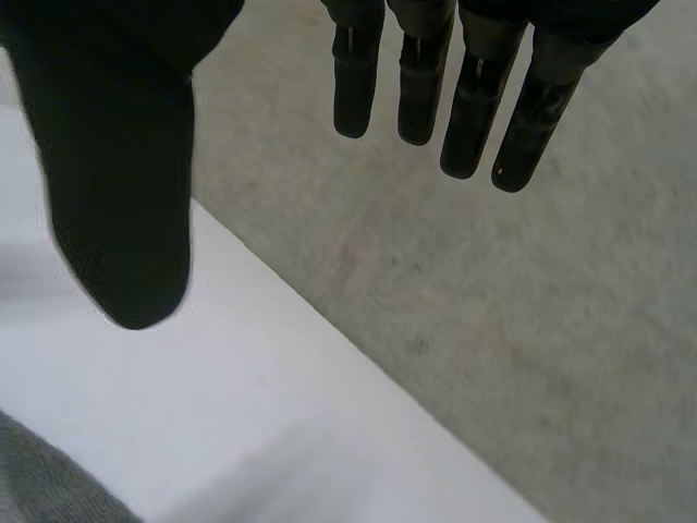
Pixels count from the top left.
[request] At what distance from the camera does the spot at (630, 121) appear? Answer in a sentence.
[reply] From the viewpoint of this photo, the spot at (630, 121) is 54.9 centimeters away.
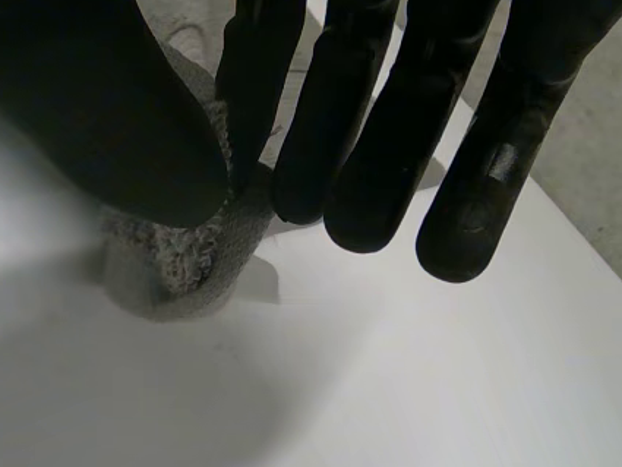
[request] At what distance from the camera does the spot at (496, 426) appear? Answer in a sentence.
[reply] From the viewpoint of this photo, the spot at (496, 426) is 27.2 centimeters away.
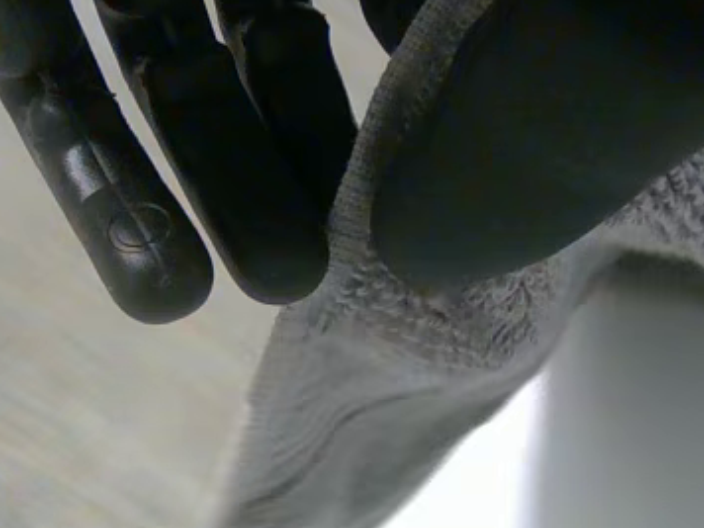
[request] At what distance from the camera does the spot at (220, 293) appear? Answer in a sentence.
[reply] From the viewpoint of this photo, the spot at (220, 293) is 63.2 centimeters away.
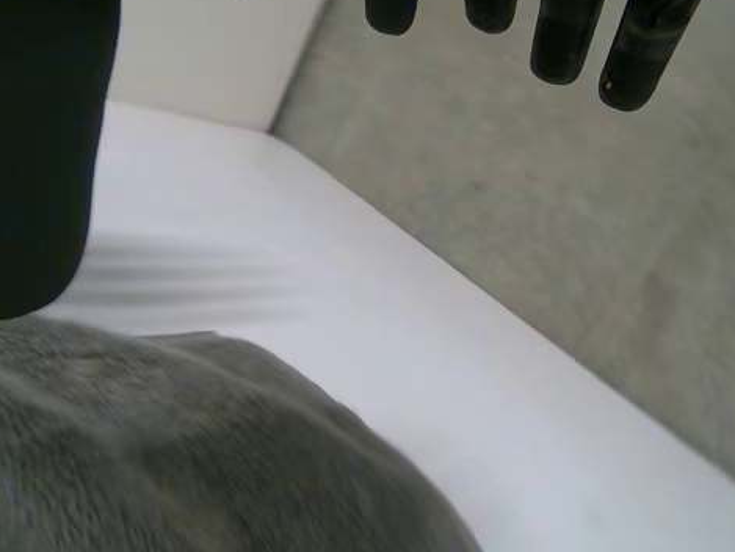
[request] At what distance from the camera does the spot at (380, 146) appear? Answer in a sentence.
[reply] From the viewpoint of this photo, the spot at (380, 146) is 83.0 centimeters away.
